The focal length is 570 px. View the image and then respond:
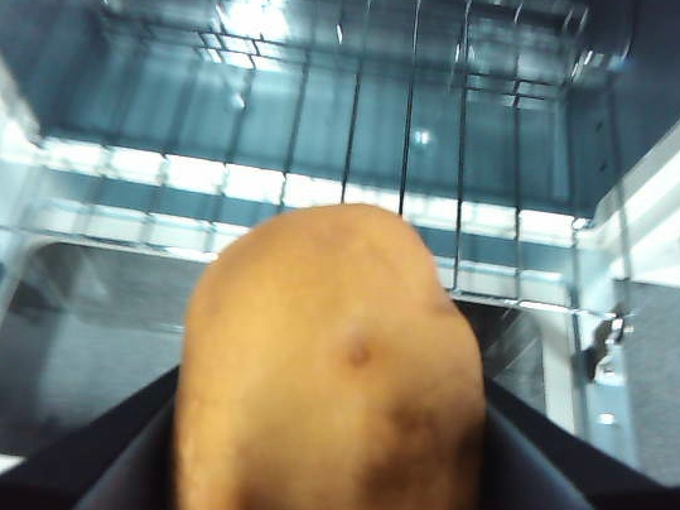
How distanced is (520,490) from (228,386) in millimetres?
53

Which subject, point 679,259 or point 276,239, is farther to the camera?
point 679,259

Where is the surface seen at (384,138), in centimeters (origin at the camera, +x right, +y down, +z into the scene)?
(2.3, -6.1, 29.7)

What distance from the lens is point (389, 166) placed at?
0.288 metres

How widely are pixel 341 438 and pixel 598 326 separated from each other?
0.205m

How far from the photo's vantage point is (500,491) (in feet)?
0.340

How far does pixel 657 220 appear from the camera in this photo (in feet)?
0.771

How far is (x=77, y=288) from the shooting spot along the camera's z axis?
28.0 centimetres

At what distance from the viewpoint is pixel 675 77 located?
21.8 cm

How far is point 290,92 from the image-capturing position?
1.011 ft

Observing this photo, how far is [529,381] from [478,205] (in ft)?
0.277

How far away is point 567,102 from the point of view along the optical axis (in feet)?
1.011

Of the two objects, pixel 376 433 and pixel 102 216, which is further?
pixel 102 216

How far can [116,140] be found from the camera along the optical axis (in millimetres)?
272

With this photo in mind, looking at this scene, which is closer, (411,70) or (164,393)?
(164,393)

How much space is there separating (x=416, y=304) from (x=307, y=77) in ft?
0.804

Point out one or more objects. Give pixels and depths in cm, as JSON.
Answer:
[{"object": "potato", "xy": [332, 393], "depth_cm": 8.1}]

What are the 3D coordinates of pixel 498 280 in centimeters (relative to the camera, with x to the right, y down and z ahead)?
(7.2, 1.2, 26.0)
